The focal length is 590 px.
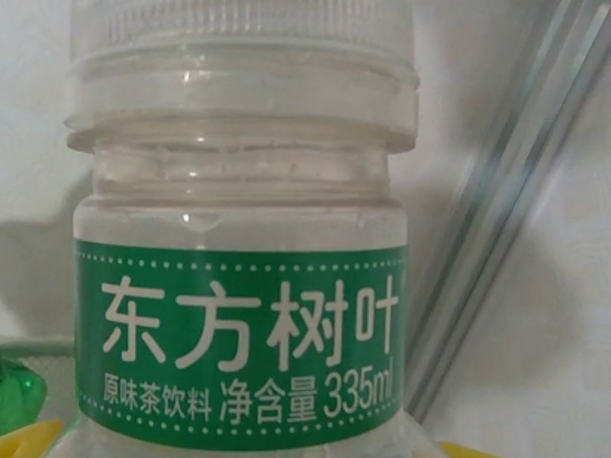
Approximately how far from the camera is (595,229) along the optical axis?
1.148 ft

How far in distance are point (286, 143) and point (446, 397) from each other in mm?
450

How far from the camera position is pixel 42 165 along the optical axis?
288mm

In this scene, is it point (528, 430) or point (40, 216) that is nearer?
point (40, 216)

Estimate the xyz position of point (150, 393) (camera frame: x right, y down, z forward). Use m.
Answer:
(-0.019, 0.020, 0.069)

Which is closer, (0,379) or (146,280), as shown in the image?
(146,280)

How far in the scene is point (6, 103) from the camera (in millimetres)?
262

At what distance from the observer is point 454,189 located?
1.319 feet

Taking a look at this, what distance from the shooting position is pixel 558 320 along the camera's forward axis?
37.7 centimetres

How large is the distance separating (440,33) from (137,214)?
0.29 m

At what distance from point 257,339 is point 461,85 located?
312 mm

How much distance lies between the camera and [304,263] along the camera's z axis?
7.1 centimetres

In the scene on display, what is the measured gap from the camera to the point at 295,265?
71mm

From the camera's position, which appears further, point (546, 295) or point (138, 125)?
point (546, 295)

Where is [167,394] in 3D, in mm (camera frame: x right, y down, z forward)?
(-17, 20, 68)

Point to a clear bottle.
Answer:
[240, 255]

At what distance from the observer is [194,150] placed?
75mm

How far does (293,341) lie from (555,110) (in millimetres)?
325
